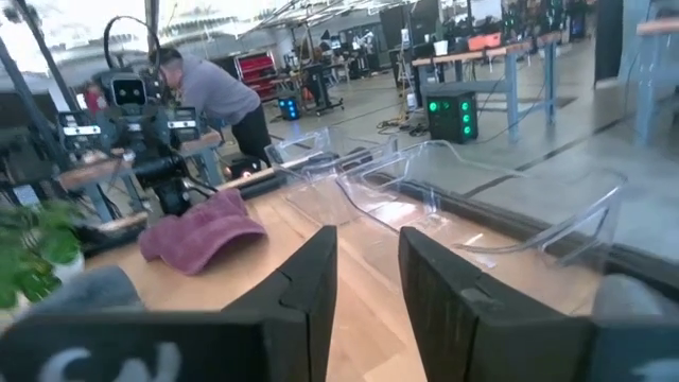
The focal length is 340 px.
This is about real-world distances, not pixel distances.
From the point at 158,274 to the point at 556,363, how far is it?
1.912ft

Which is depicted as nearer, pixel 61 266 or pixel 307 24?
pixel 61 266

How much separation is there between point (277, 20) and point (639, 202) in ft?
14.57

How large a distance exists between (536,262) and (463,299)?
1.195ft

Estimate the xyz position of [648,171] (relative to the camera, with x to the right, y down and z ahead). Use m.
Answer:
(1.960, -0.112, 2.145)

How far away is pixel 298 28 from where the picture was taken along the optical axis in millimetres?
4741

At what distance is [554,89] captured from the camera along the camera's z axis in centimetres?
336.6

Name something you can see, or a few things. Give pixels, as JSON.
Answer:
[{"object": "person", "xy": [216, 96]}]

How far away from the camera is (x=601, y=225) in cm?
27.0

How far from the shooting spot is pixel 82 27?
3.63 metres

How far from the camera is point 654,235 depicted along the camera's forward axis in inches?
63.47

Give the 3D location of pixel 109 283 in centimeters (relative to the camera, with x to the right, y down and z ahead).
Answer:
(-30.9, 12.8, 46.1)

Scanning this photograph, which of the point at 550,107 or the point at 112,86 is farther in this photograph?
the point at 550,107

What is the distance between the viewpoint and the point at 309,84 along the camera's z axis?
16.469 ft

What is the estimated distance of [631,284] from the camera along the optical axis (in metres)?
0.26

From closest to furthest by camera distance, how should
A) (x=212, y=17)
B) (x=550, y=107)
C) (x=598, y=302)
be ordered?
1. (x=598, y=302)
2. (x=550, y=107)
3. (x=212, y=17)

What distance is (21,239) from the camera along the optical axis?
52.6cm

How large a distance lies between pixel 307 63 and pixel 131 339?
17.112 ft
